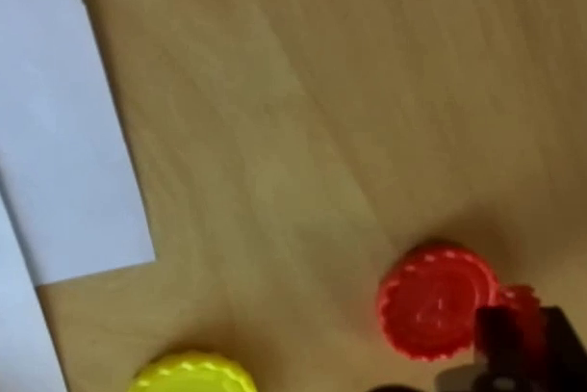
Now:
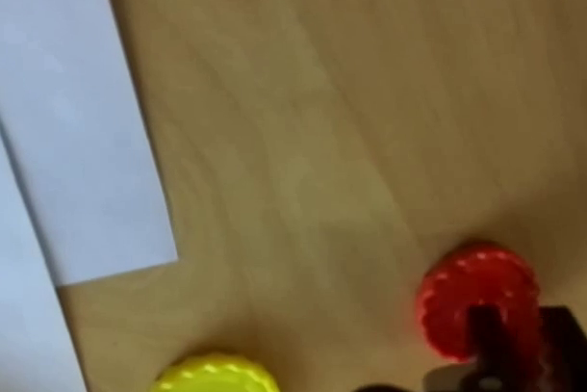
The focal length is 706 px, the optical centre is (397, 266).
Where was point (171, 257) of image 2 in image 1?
[148, 257]
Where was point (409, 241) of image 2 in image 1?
[382, 243]
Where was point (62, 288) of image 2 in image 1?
[41, 287]
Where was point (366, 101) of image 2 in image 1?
[338, 107]
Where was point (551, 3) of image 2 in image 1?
[519, 13]
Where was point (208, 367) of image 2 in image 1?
[185, 365]
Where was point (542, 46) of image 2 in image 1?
[510, 54]
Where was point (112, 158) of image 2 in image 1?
[89, 161]
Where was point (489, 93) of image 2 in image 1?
[459, 100]
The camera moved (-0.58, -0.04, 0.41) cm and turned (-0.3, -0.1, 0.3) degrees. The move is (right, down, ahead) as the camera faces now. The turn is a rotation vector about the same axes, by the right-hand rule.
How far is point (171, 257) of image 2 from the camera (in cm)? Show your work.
In image 1: (148, 257)
Lens distortion: small
Corrected for the turn = (148, 257) rotated by (0.3, 0.1, -0.3) degrees = (149, 255)
Parallax in x = 149 − 171 = -22 px
Pixels from centre = 149 − 397 = -248 px
Depth = (focal length × move right − pixels from centre × move ahead) ÷ parallax = (706 × (-0.58) − (-248) × 0.41) ÷ (-22) = (-409.48 − (-101.68)) ÷ (-22) = -307.8 ÷ (-22) = 14.0 cm
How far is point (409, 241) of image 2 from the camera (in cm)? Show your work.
In image 1: (382, 243)
Lens distortion: small
Corrected for the turn = (382, 243) rotated by (0.3, 0.1, -0.3) degrees = (383, 239)
Parallax in x = 383 − 409 = -26 px
Pixels from centre = 383 − 397 = -14 px
Depth = (focal length × move right − pixels from centre × move ahead) ÷ parallax = (706 × (-0.58) − (-14) × 0.41) ÷ (-26) = (-409.48 − (-5.74)) ÷ (-26) = -403.74 ÷ (-26) = 15.5 cm
